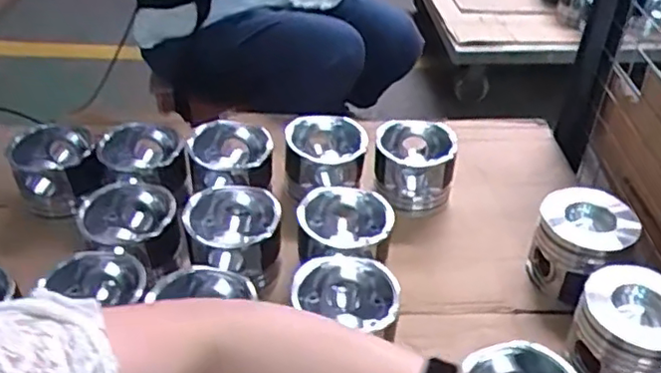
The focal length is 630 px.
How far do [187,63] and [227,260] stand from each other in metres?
0.56

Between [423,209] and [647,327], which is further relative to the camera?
[423,209]

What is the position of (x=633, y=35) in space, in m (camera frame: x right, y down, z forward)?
(0.751, -0.373, 1.570)

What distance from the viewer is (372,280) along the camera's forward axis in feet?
2.29

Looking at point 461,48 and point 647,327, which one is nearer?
point 647,327

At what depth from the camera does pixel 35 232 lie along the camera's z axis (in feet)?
2.95

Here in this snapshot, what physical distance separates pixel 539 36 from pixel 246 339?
1.51 meters

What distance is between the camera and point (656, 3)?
1.59 m

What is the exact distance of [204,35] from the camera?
42.92 inches

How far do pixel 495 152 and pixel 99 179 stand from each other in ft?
2.02

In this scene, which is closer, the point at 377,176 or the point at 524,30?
the point at 377,176

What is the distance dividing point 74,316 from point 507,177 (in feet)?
2.65

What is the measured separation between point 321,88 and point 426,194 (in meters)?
0.40

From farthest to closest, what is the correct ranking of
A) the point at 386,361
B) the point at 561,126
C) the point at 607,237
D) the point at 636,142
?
the point at 561,126, the point at 636,142, the point at 607,237, the point at 386,361

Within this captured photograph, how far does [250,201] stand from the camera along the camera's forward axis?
0.79m

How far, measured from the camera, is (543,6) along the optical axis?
181.9cm

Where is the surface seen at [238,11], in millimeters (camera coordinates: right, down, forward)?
(-170, -323, 1174)

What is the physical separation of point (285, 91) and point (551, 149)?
0.50m

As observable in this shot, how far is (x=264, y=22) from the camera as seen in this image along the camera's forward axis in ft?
3.49

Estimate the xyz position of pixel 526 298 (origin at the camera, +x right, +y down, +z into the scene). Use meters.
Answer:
(0.250, 0.143, 0.811)

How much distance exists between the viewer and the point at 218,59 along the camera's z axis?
1131 millimetres

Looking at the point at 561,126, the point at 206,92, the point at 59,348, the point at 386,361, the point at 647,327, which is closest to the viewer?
the point at 59,348

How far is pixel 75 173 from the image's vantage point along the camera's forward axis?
0.85 metres
